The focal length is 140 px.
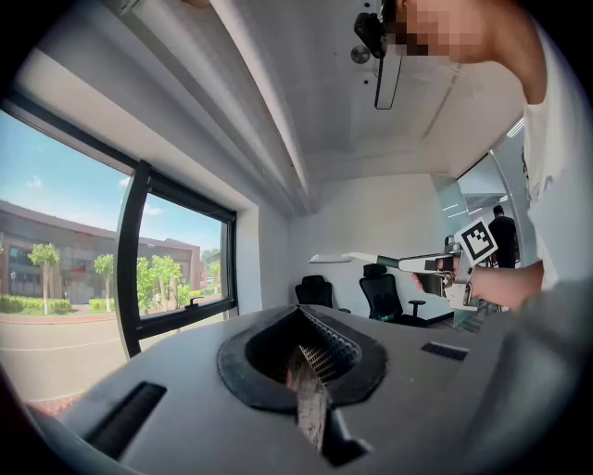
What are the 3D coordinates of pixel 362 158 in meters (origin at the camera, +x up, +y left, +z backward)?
(1.444, -1.176, -2.261)

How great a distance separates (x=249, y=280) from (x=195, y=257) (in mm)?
523

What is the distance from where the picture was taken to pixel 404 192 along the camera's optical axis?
1.978m

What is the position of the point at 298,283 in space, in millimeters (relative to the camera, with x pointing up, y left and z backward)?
(-728, 1, -2103)

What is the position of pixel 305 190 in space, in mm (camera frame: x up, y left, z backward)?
(531, -74, -1578)

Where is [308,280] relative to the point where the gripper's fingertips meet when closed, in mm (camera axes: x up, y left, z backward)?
(-594, -127, -1883)

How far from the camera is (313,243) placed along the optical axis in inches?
86.11

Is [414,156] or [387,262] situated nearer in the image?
[387,262]

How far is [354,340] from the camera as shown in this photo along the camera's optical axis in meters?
0.057

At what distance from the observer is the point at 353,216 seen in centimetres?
211.8

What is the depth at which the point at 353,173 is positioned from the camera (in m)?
2.257

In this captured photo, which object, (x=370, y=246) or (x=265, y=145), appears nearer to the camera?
(x=265, y=145)

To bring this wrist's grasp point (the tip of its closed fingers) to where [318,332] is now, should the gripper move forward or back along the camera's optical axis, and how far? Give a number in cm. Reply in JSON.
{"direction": "back", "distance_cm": 3.0}

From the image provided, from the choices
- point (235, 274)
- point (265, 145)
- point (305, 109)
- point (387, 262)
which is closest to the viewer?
point (387, 262)

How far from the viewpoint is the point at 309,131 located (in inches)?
79.67

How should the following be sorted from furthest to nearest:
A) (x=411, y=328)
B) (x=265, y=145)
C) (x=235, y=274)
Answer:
(x=235, y=274) > (x=265, y=145) > (x=411, y=328)

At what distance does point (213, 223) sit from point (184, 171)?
0.641 metres

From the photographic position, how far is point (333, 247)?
6.900ft

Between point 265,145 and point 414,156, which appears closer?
point 265,145

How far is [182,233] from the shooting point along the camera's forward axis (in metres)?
0.902

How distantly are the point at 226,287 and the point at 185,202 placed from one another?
835mm

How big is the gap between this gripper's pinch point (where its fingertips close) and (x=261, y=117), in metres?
0.991

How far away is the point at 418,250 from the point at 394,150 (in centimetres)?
186.0

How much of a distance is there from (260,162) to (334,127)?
174.4cm

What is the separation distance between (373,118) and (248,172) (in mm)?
2141

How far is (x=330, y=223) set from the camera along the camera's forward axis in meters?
2.188

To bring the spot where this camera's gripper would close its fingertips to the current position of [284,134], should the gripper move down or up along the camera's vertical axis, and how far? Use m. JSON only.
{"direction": "up", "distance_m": 0.707}
